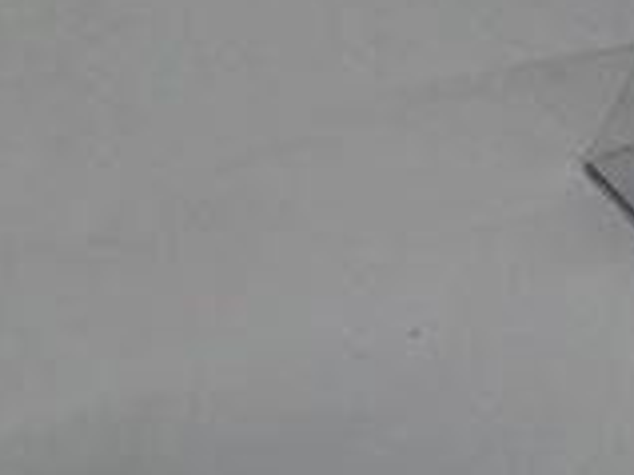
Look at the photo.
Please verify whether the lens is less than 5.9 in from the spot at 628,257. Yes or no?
No.
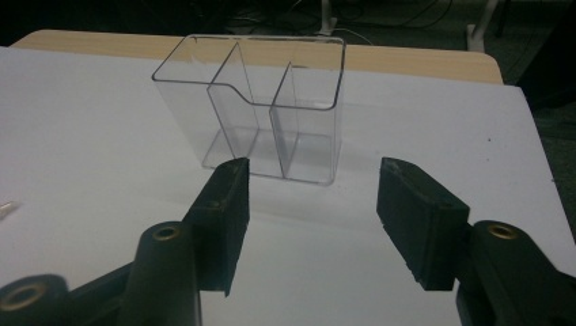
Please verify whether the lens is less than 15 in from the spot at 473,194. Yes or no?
Yes.
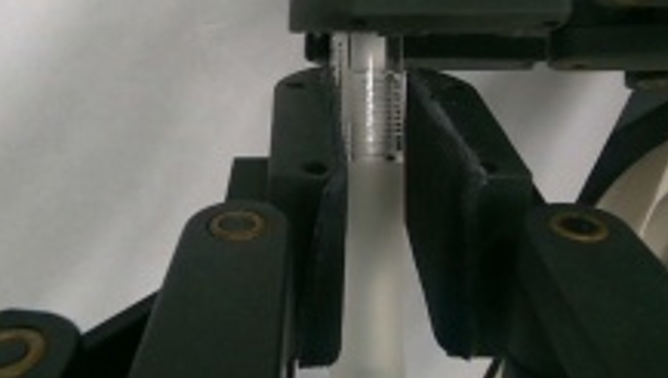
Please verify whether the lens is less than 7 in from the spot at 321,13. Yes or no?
Yes.
